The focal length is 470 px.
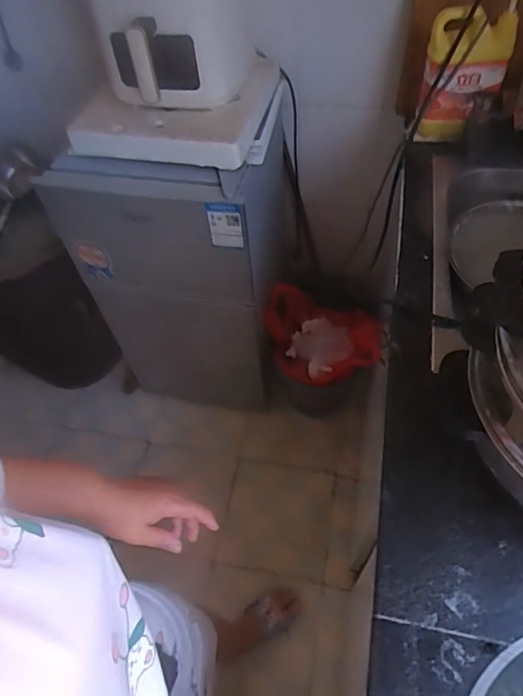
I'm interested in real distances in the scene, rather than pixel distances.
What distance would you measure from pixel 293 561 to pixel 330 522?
14.4 cm

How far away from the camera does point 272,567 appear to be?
4.025 ft

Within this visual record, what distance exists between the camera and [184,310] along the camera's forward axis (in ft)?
3.913

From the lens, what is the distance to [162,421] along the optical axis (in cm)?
154.1

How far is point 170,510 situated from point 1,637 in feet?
0.905

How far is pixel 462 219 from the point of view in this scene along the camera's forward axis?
3.134 ft

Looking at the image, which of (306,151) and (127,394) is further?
(127,394)

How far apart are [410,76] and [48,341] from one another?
3.873ft

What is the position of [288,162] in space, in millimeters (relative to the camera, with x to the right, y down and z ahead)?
(74, -517, 1311)

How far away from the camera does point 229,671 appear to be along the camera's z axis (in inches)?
44.88

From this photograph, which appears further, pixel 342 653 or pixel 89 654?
pixel 342 653

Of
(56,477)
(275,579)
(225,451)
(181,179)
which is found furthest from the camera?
(225,451)

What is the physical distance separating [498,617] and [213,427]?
107.7 centimetres

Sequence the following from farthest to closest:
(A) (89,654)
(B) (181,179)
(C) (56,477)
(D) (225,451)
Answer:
1. (D) (225,451)
2. (B) (181,179)
3. (C) (56,477)
4. (A) (89,654)

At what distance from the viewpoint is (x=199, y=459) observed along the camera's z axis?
1.498 meters

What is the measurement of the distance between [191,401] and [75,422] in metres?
0.406

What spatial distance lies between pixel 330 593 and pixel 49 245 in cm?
111.6

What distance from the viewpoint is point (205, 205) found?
858 millimetres

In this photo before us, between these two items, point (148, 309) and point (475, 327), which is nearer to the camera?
point (475, 327)

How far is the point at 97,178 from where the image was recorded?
3.055 feet

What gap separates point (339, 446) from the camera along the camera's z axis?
1365 millimetres

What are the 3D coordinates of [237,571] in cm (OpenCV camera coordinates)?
(-6.3, 58.1, 122.1)

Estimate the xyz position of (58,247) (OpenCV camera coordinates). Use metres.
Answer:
(-0.486, -0.240, 1.129)
